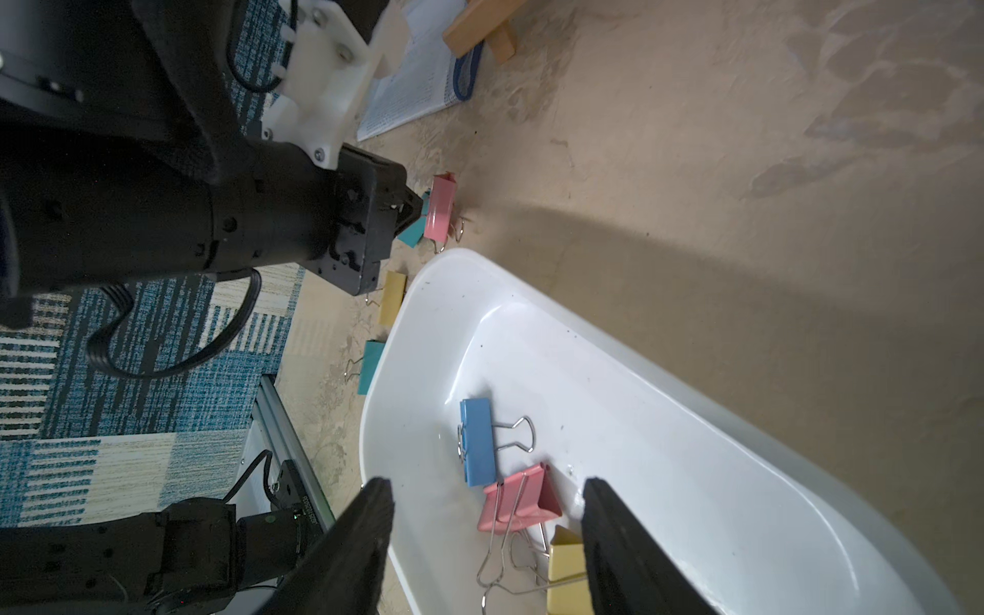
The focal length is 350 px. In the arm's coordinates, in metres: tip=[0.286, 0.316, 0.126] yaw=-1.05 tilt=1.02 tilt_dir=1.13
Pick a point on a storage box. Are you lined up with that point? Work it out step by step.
Storage box: pixel (692, 479)
Where the gripper would land, going straight down: (640, 466)
Gap right in the picture ~ 0.024 m
Gap up in the picture ~ -0.003 m
Picture right, in the arm's axes = (cos(yaw), sin(yaw)) = (cos(-1.05), sin(-1.05)) = (0.498, -0.867)
Picture up, in the arm's axes = (-sin(yaw), cos(yaw)) = (0.867, 0.498)
Move = gap right * picture right + gap up * picture up = 0.024 * (0.498, -0.867) + (-0.003) * (0.867, 0.498) = (0.009, -0.022) m
New position = tip + move = (0.286, 0.316) + (0.009, -0.022) = (0.295, 0.294) m
Distance to move = sqrt(0.009**2 + (-0.022)**2) = 0.024 m
Lined up (within 0.02 m)? 0.024 >= 0.02, so no
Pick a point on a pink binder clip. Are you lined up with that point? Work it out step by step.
Pink binder clip: pixel (442, 208)
Where the gripper would land, going straight down: (640, 466)
Gap right in the picture ~ -0.131 m
Gap up in the picture ~ 0.181 m
Picture right, in the arm's axes = (cos(yaw), sin(yaw)) = (cos(-1.05), sin(-1.05)) = (0.498, -0.867)
Picture up, in the arm's axes = (-sin(yaw), cos(yaw)) = (0.867, 0.498)
Move = gap right * picture right + gap up * picture up = -0.131 * (0.498, -0.867) + 0.181 * (0.867, 0.498) = (0.092, 0.204) m
New position = tip + move = (0.286, 0.316) + (0.092, 0.204) = (0.378, 0.520) m
Distance to move = sqrt(0.092**2 + 0.204**2) = 0.224 m
Lined up (within 0.02 m)? 0.224 >= 0.02, so no
